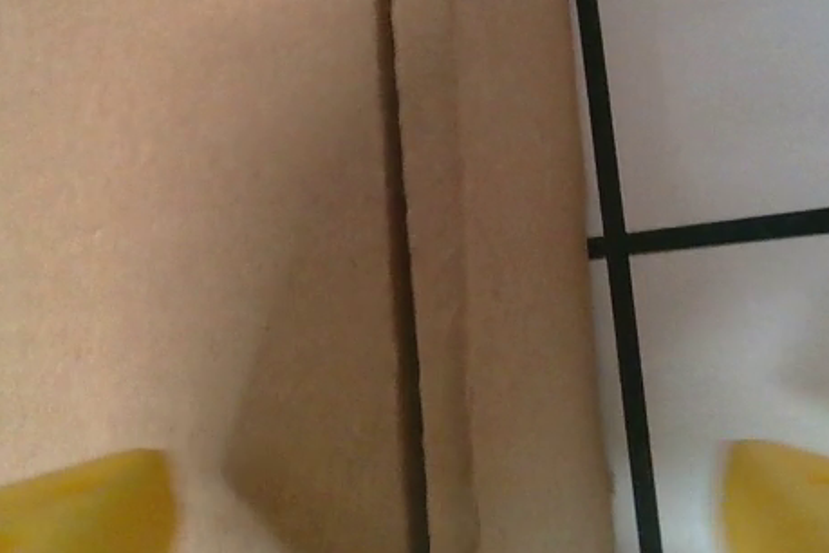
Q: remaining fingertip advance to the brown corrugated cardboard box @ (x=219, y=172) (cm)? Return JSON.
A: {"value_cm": 3}
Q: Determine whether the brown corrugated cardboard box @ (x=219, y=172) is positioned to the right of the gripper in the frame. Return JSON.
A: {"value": false}
